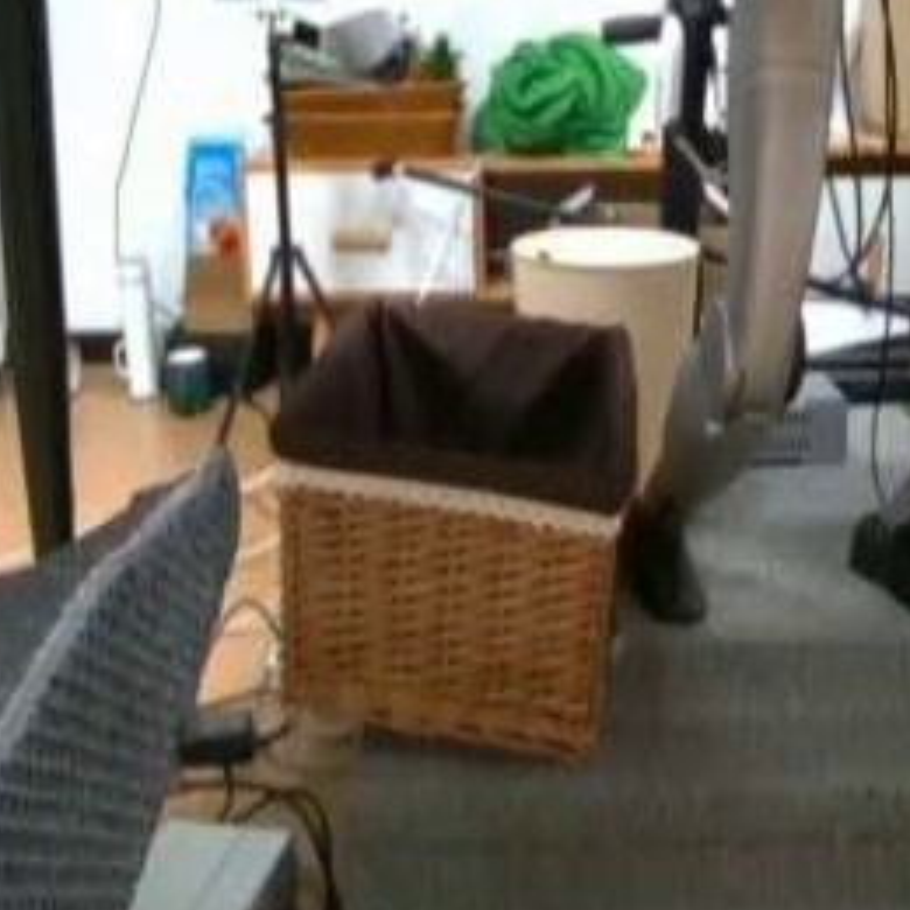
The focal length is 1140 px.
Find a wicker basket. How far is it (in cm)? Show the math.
Location: (449, 610)
Endpoints: (283, 585), (608, 639)
Span in the image = sqrt((608 - 283)**2 + (639 - 585)**2) = 329 px
Real span ~ 29.2 cm
Depth = focal length * real span / span in the image = 1140 * 29.2 / 329 = 101.2 cm
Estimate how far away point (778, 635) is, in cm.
123.9
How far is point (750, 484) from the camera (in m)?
1.620
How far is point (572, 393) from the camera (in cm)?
136.5
